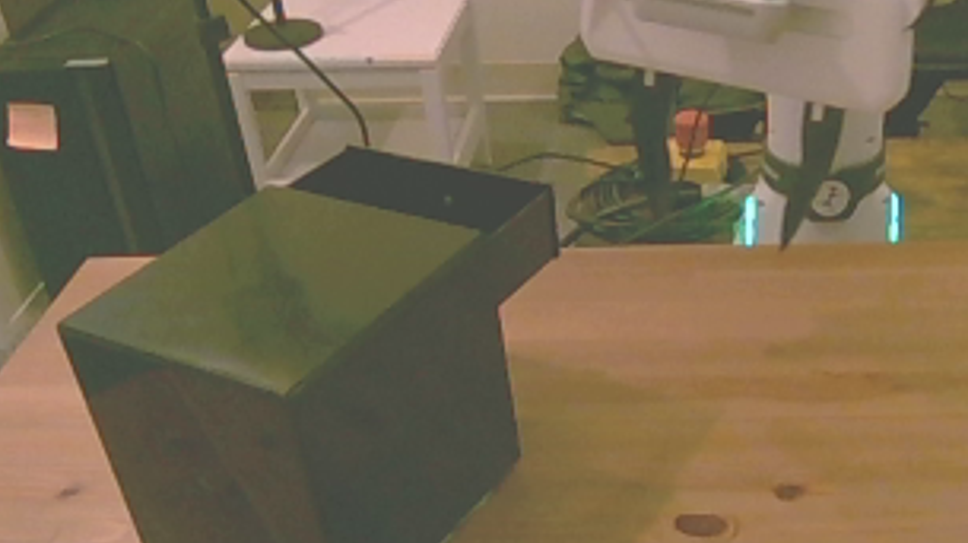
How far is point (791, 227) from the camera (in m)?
0.761
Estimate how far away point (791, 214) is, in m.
0.749
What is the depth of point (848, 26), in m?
0.684
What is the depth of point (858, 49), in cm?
68.3
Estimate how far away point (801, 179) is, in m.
0.737
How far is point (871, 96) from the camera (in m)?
0.690
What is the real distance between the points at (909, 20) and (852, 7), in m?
0.032
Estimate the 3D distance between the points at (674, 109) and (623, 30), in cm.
6.0
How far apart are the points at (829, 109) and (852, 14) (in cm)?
5.8
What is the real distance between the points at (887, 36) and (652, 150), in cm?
17.0
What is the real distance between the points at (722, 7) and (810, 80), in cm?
6.7
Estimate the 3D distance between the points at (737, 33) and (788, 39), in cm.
3.1
